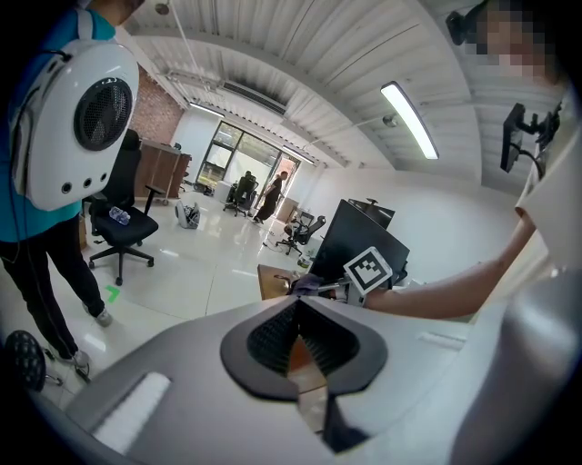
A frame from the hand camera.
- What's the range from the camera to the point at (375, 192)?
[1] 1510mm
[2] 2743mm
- 2
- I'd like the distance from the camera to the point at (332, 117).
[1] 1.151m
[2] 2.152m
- 2
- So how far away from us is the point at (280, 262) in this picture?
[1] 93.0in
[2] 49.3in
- 1
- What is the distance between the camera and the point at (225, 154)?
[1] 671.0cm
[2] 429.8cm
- 2
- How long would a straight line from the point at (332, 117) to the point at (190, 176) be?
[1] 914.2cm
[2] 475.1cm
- 2
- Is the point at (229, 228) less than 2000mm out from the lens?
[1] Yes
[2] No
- 2
